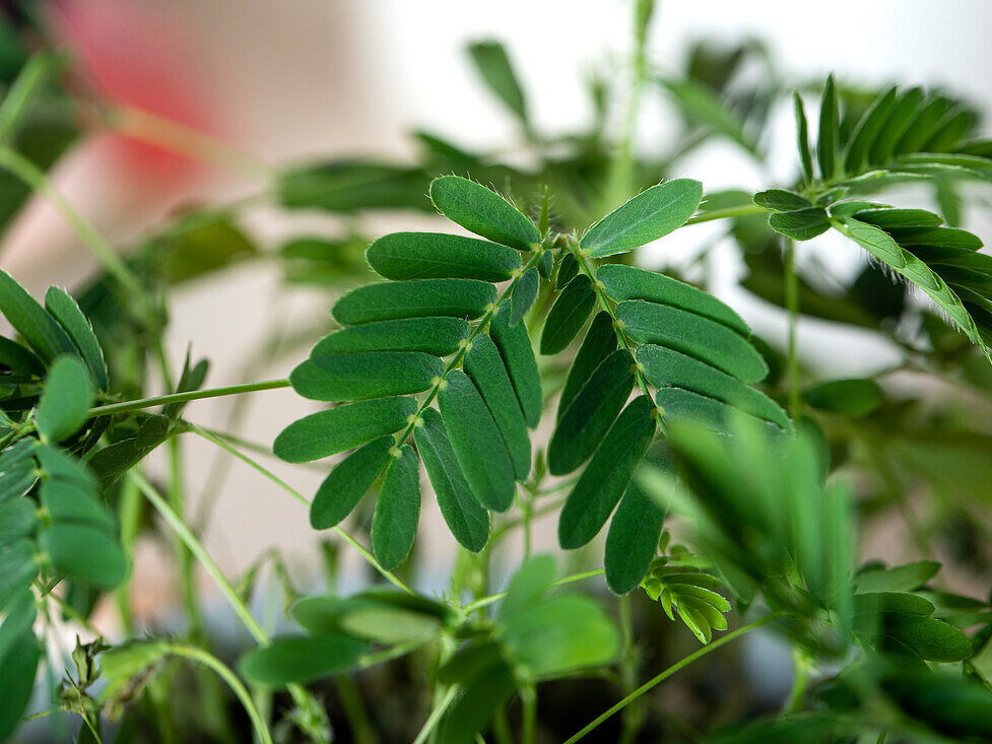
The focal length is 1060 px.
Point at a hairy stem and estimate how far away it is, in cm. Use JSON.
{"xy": [303, 500], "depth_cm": 6.0}
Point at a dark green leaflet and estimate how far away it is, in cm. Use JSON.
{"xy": [414, 300], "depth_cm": 6.3}
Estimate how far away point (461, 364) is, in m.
0.064
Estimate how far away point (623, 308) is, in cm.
6.3
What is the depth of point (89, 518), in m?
0.050
